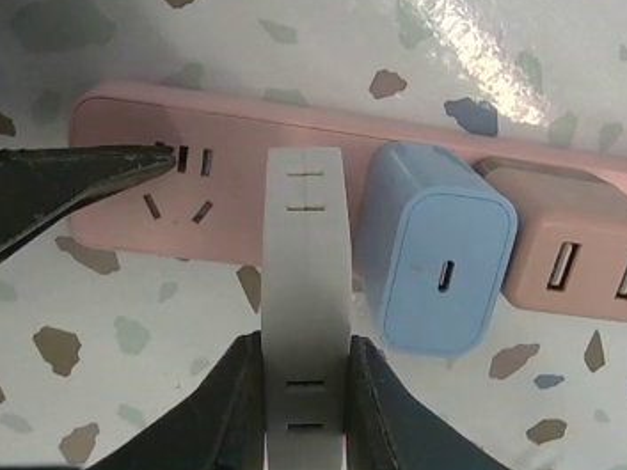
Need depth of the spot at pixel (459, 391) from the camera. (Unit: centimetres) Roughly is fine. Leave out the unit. 26
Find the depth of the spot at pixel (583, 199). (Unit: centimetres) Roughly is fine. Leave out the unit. 17
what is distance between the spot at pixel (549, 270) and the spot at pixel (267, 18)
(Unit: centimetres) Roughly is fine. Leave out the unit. 11
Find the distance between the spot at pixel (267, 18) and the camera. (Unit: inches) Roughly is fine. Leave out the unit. 8
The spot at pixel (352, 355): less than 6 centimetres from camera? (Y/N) N
